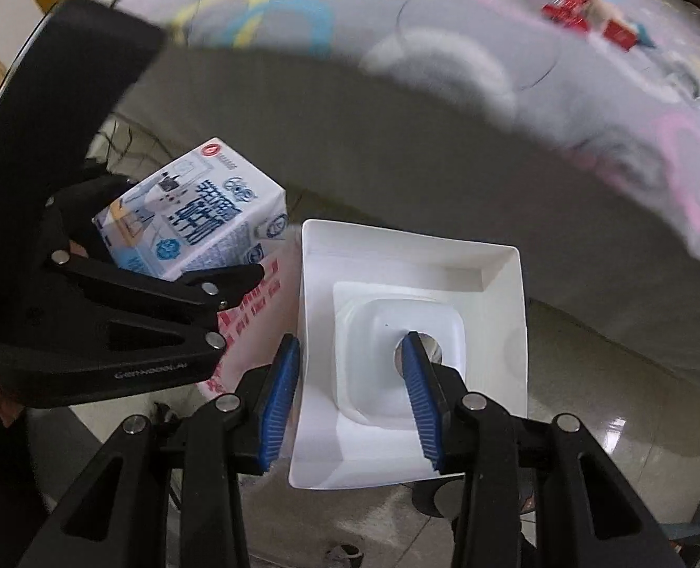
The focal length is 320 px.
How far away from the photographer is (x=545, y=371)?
0.504 meters

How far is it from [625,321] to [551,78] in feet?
0.947

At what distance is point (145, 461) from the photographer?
5.3 centimetres

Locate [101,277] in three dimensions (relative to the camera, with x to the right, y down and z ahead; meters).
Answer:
(-0.077, -0.001, 0.078)

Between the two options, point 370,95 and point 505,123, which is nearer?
point 505,123

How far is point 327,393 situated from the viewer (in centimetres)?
12.7

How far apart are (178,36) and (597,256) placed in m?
0.416

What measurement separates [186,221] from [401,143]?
0.165 m

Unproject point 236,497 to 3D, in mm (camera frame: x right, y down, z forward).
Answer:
(-22, 43, 51)

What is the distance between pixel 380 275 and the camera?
149 millimetres

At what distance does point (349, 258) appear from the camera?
0.152 meters

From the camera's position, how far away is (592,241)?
0.199m

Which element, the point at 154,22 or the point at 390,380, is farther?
the point at 154,22

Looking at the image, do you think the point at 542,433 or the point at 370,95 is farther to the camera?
the point at 370,95

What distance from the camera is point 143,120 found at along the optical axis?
1.285 feet

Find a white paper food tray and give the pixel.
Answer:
(405, 294)

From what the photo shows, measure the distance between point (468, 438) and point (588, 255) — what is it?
0.775 feet

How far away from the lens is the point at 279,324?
18.68 inches
